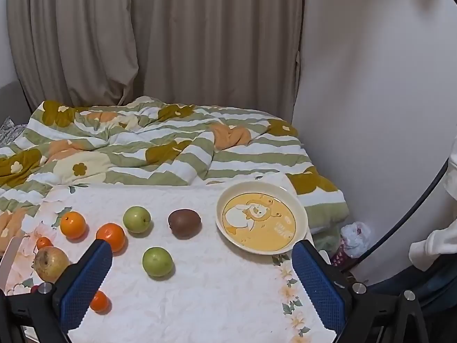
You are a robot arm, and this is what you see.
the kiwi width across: 6.1 centimeters
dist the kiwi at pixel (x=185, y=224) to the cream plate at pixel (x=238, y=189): 15.8 centimeters
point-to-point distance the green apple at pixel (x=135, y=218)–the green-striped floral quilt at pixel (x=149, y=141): 69.0 centimeters
